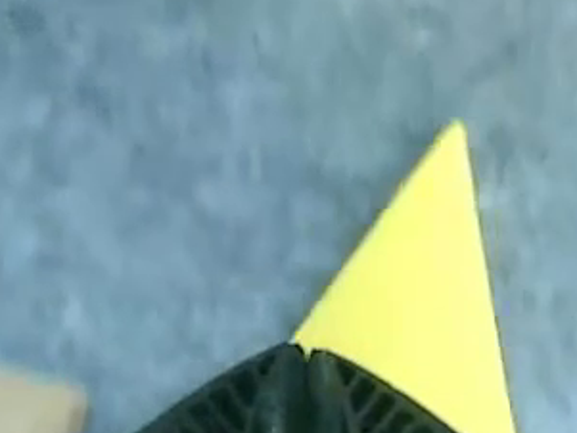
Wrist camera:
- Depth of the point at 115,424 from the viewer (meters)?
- Approx. 0.132 meters.
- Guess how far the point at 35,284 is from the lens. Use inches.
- Approx. 5.2 inches.
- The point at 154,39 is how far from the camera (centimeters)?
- Approx. 13.1 centimeters.
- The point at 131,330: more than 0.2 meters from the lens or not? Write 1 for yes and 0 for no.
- 0
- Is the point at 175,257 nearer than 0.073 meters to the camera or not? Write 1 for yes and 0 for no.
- 0
